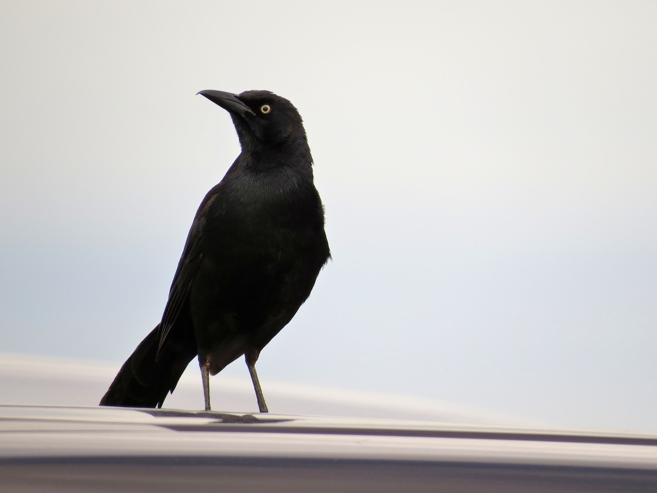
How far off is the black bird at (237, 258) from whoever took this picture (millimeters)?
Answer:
About 888 millimeters from the camera.
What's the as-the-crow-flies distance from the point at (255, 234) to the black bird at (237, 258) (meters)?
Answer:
Best guess: 0.024 meters.
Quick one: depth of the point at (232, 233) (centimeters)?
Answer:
It's roughly 89.4 centimeters from the lens.
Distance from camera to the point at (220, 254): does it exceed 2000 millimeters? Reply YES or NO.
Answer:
NO.
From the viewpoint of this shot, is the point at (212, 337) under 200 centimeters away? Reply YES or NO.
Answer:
YES.
